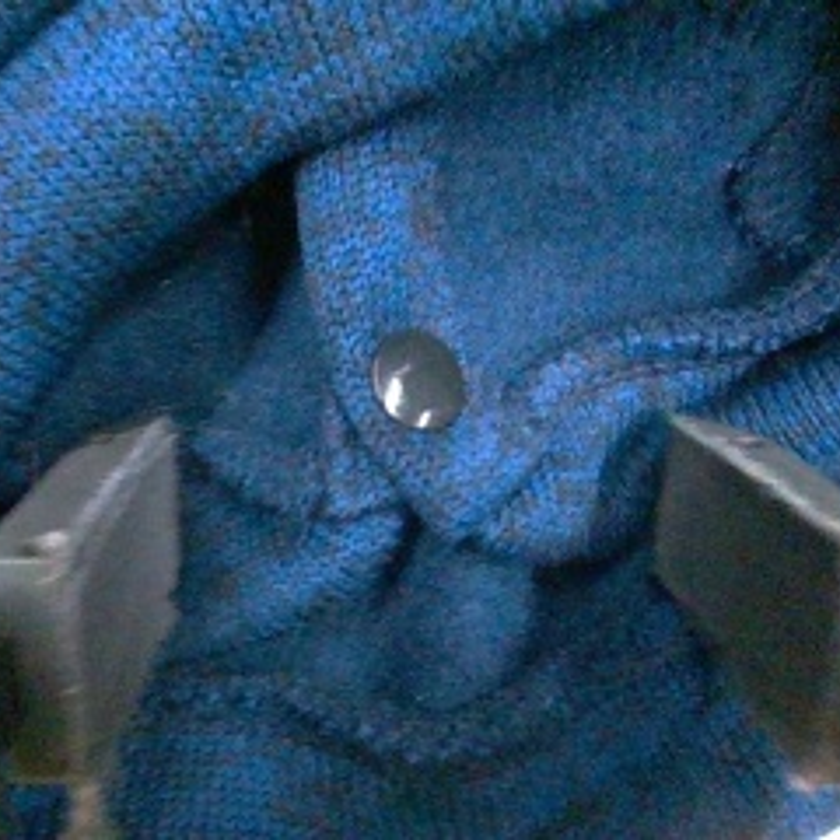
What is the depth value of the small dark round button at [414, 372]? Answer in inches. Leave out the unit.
4
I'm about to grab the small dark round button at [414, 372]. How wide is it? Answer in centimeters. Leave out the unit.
1
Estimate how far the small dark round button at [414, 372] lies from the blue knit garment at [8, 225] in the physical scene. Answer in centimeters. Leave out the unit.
5
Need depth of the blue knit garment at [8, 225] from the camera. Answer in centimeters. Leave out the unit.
8
